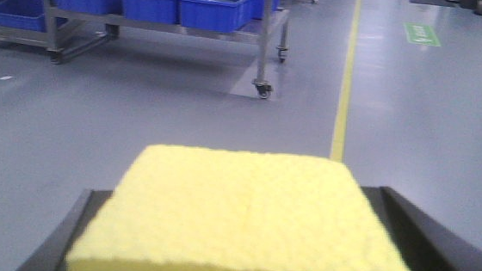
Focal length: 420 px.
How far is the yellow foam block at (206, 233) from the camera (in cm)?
8.2
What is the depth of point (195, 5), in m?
2.417
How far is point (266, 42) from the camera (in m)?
2.428
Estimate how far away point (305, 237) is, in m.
0.081
